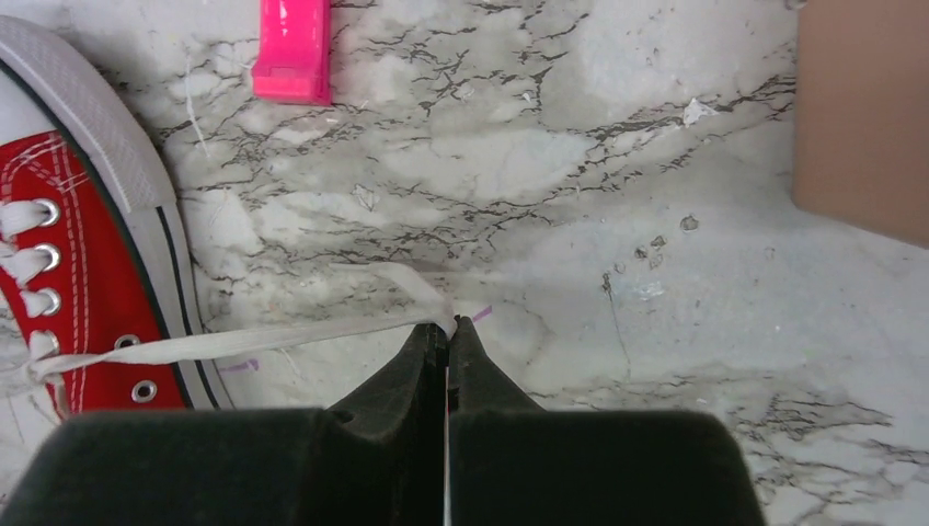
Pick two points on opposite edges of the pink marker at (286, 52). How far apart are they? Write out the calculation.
True span ~ 2.5 cm
Edges: (259, 52), (328, 52)
Apparent span = 328 - 259 = 69 px
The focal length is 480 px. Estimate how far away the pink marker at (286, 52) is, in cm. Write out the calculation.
Distance from the camera = focal length * true span / apparent span = 480 * 2.5 / 69 = 17.4 cm
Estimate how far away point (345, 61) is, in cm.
17.8
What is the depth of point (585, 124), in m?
0.166
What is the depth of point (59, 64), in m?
0.171
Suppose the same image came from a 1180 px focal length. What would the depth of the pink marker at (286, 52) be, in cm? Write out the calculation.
Distance from the camera = focal length * true span / apparent span = 1180 * 2.5 / 69 = 42.8 cm
